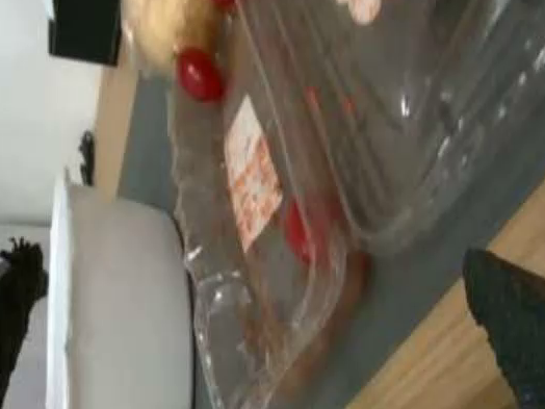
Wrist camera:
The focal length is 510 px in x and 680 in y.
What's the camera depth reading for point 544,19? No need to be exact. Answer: approx. 5 inches
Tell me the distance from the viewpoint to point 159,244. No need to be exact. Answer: approx. 15 inches
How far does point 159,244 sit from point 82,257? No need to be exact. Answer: approx. 3 inches
